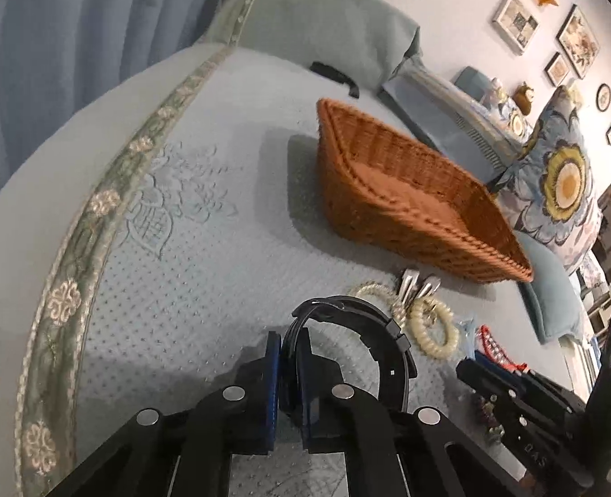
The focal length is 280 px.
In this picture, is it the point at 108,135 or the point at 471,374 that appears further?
the point at 108,135

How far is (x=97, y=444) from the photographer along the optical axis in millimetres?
76

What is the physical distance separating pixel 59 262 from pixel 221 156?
173 millimetres

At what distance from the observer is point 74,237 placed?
0.136 metres

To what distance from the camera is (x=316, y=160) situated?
0.293 m

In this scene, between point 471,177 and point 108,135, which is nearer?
point 108,135

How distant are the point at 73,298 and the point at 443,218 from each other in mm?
396

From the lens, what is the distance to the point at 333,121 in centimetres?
23.5

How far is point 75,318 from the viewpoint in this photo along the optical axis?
109 mm

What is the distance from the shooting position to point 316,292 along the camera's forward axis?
186 mm

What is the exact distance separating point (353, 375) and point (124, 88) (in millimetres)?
491

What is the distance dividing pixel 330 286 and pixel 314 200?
3.64 inches

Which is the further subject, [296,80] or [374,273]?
[296,80]

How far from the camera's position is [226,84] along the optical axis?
0.404 metres

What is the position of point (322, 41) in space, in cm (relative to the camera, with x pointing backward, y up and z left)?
(-86.8, 81.9, -7.9)

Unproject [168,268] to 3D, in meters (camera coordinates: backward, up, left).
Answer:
(-0.153, -0.011, 0.083)

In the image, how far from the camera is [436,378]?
0.180 m
